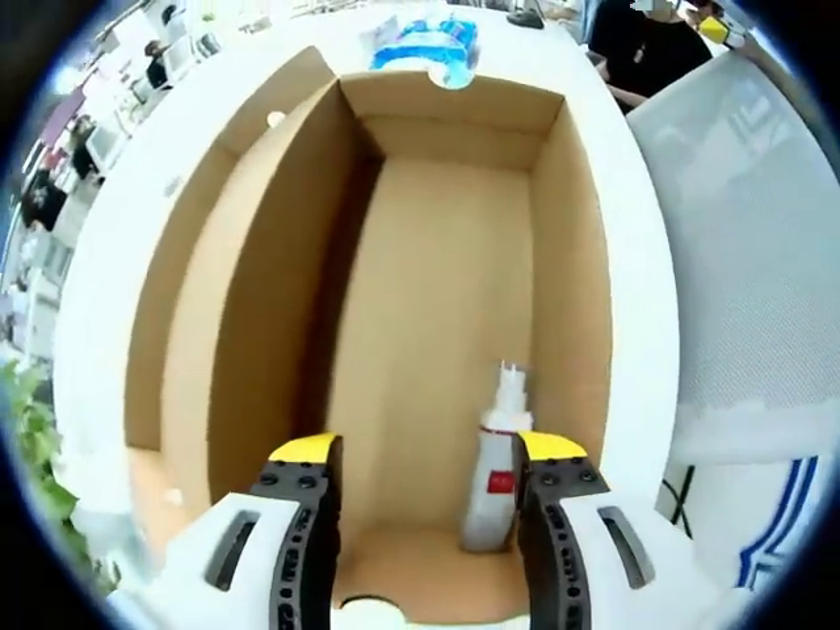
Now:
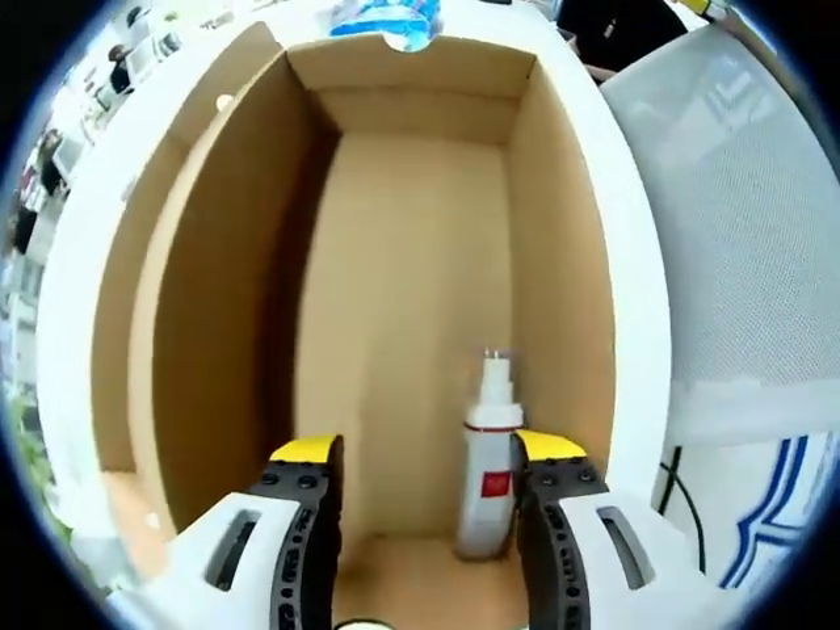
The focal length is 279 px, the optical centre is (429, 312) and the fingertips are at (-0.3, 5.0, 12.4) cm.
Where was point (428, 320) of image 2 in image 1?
[454, 333]
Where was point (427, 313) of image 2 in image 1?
[454, 326]
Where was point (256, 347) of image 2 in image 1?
[300, 347]
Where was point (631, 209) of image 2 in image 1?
[646, 238]
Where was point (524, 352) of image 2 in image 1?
[539, 367]
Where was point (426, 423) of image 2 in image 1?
[445, 424]
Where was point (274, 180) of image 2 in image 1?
[326, 198]
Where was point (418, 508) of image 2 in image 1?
[429, 502]
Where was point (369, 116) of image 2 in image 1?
[411, 142]
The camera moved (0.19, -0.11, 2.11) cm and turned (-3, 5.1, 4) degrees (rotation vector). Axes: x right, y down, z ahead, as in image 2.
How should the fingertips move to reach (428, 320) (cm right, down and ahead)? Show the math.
Same point in image 1: (454, 333)
Lens distortion: small
Corrected for the turn = (454, 333) rotated by (3, -5.1, -4) degrees = (430, 317)
Shift in y = 317 − 320 = -3 px, too small to triangulate
Estimated depth ≈ 15.9 cm
Right of the camera = (x − centre x) × depth / focal length = (428 − 429) × 15.9 / 279 = -0.1 cm
Down from the camera = (y − centre y) × depth / focal length = (320 − 312) × 15.9 / 279 = 0.5 cm
From the fingertips = (right, down, depth) − fingertips = (-0.1, 0.5, 15.9) − (-0.3, 5.0, 12.4) = (0.2, -4.5, 3.5) cm
Between the fingers? no
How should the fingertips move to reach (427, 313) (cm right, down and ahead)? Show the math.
Same point in image 1: (454, 326)
Lens distortion: small
Corrected for the turn = (454, 326) rotated by (3, -5.1, -4) degrees = (430, 310)
Shift in x = 430 − 427 = 3 px, too small to triangulate
Estimated depth ≈ 15.9 cm
Right of the camera = (x − centre x) × depth / focal length = (427 − 429) × 15.9 / 279 = -0.1 cm
Down from the camera = (y − centre y) × depth / focal length = (313 − 312) × 15.9 / 279 = 0.1 cm
From the fingertips = (right, down, depth) − fingertips = (-0.1, 0.1, 15.9) − (-0.3, 5.0, 12.4) = (0.2, -4.9, 3.5) cm
Between the fingers? no
